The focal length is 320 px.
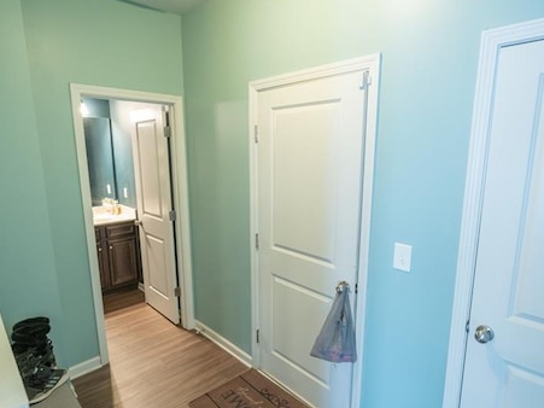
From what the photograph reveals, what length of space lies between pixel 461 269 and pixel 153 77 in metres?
2.45

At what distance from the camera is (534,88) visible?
1119 millimetres

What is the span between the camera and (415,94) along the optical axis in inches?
55.3

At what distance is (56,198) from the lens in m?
2.22

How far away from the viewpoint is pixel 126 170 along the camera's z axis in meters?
3.94

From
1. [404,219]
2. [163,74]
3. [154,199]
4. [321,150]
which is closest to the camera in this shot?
[404,219]

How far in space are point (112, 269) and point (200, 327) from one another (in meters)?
1.38

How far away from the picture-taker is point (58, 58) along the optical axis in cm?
214

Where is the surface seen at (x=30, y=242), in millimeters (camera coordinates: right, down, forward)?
(-1432, 229, 1914)

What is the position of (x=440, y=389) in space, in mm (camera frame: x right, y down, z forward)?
(772, 848, 1447)

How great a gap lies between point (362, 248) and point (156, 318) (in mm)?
2452

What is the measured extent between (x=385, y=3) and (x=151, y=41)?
5.94 feet

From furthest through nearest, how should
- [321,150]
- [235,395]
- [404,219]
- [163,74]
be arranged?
[163,74]
[235,395]
[321,150]
[404,219]

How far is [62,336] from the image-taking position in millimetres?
2117

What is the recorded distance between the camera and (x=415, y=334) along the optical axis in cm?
151

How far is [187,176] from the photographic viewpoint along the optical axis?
2.81m

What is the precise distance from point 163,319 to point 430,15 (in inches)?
126

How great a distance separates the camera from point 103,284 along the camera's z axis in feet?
11.7

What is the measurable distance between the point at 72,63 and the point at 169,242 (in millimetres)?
1555

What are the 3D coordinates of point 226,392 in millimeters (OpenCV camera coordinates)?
(-316, 1310, 2195)

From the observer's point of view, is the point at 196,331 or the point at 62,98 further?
the point at 196,331

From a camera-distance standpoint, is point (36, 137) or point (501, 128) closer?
point (501, 128)
